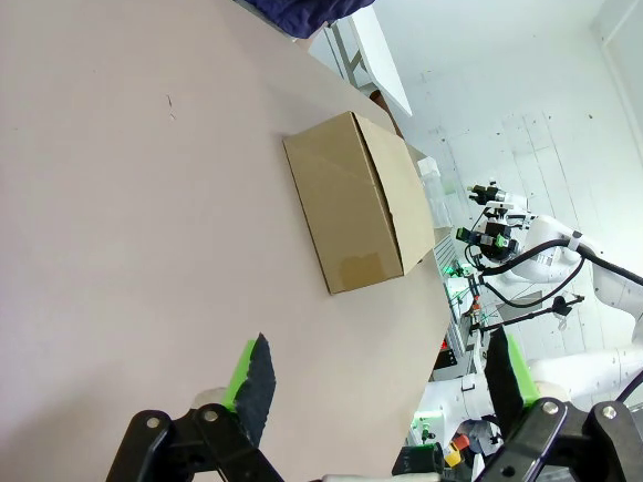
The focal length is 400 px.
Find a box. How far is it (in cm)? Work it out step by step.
Position in the image: (360, 188)
Opposite edges: (337, 116), (387, 278)
Span in pixels = sqrt((387 - 337)^2 + (278 - 116)^2) = 170 px
Real span: about 17.2 cm
Distance = focal length * real span / span in pixels = 400 * 17.2 / 170 = 40.5 cm
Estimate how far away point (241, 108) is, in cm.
37.4
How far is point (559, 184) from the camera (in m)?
3.088
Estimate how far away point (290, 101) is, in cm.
48.8
